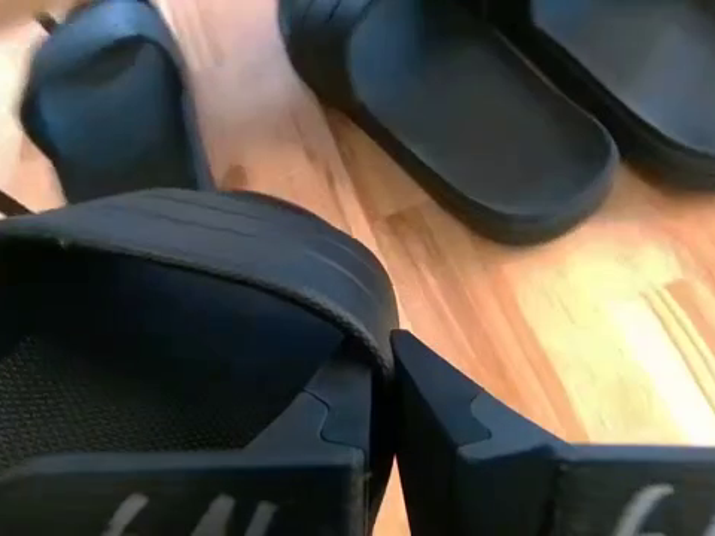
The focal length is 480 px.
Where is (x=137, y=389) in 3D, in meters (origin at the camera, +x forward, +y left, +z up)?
(0.125, 0.059, -0.032)

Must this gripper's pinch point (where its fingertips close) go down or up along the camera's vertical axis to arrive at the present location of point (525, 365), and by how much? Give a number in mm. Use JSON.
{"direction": "down", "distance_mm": 26}

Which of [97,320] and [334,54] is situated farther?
[334,54]

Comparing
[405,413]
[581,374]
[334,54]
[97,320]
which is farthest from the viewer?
[334,54]

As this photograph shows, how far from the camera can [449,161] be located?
245 mm

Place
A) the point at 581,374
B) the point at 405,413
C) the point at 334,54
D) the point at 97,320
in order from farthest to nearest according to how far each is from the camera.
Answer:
1. the point at 334,54
2. the point at 581,374
3. the point at 97,320
4. the point at 405,413

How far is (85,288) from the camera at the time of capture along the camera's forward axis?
0.128 m

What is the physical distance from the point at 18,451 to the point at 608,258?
24.4 cm

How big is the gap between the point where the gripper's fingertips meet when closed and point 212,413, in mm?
51

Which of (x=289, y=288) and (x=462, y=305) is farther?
(x=462, y=305)

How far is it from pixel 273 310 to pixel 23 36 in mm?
417

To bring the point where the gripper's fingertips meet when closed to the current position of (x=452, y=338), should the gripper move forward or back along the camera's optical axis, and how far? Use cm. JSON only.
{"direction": "forward", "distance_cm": 12.4}

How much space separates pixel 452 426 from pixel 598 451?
29mm

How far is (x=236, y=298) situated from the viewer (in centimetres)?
13.7

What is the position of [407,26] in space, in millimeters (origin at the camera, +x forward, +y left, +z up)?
(284, -29, 142)

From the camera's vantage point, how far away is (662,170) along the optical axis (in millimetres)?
230

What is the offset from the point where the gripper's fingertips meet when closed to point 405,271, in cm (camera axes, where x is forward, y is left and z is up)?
(14.2, -1.9, 1.7)

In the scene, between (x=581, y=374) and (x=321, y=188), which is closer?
(x=581, y=374)

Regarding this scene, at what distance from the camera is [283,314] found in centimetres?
13.5

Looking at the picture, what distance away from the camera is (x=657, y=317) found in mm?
223

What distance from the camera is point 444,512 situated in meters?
0.064

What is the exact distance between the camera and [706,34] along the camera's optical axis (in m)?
0.253

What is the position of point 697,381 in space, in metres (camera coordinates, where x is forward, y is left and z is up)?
(0.209, -0.145, -0.049)

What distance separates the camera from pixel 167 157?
273 millimetres

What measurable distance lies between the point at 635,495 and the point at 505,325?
20.3cm

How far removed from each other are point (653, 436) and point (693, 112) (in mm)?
149
